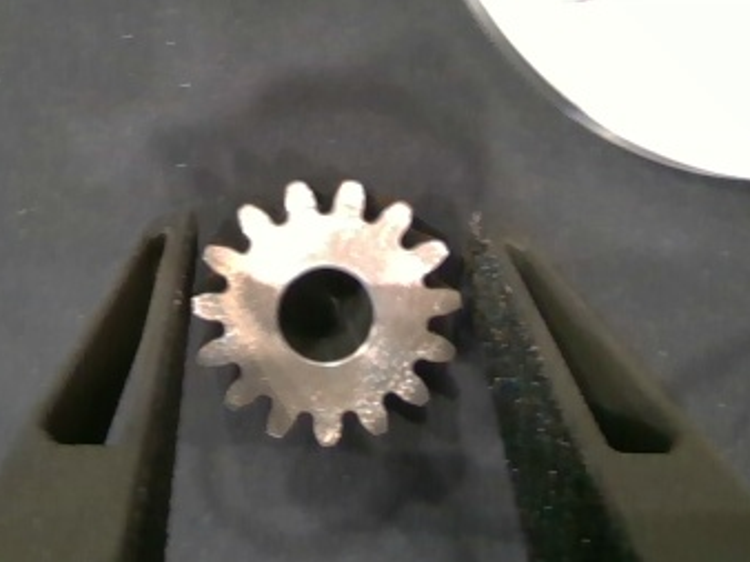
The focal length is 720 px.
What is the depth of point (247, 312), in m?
0.119
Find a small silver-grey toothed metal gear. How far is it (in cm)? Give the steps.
Pixel: (327, 307)
Endpoints: (327, 214), (327, 445)
Span in pixels = 445 − 214 = 231 px
Actual span ≈ 3.9 cm
Distance = focal length × actual span ÷ span in pixels = 720 × 3.9 ÷ 231 = 12.2 cm
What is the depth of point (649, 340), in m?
0.137
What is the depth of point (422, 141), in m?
0.131
